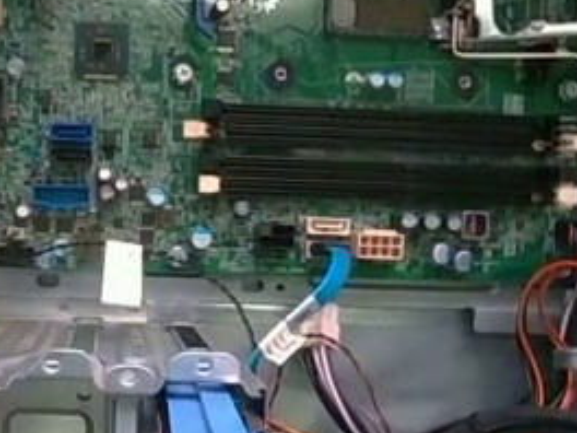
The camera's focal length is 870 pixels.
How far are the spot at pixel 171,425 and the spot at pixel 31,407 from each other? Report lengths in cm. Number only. 19.5
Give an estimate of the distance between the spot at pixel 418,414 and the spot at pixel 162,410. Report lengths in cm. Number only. 20.6
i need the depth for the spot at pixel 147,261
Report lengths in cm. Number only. 34.2
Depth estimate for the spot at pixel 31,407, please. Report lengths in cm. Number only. 34.5
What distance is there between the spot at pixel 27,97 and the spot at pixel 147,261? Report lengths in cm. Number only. 8.0
